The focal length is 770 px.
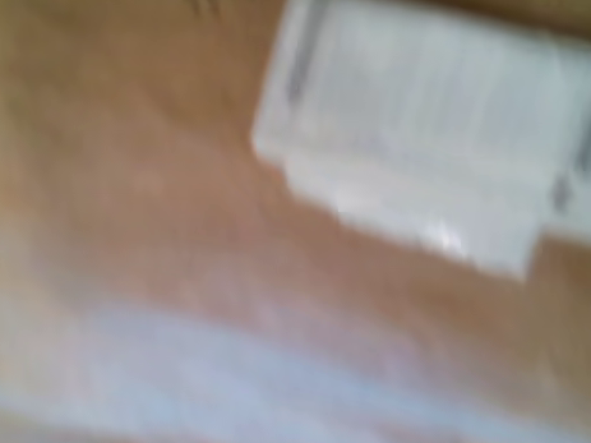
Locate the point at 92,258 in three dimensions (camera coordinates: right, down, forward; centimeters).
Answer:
(-4.6, 0.8, 17.8)

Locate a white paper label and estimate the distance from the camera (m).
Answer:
(463, 129), 0.146 m

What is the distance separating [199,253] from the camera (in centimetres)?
16.8

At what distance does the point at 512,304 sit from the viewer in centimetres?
15.4

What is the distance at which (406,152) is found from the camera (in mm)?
149

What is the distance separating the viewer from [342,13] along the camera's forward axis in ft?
0.484

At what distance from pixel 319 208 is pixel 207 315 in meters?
0.040

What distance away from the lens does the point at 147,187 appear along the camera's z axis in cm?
16.5

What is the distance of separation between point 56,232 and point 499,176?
9.8cm

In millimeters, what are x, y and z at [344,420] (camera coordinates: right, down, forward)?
(12, 48, 187)

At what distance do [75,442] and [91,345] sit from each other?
2.26 inches

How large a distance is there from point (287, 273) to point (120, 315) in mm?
47

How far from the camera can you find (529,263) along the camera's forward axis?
5.98 inches

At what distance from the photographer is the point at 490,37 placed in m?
0.142

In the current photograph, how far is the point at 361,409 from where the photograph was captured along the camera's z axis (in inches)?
7.19
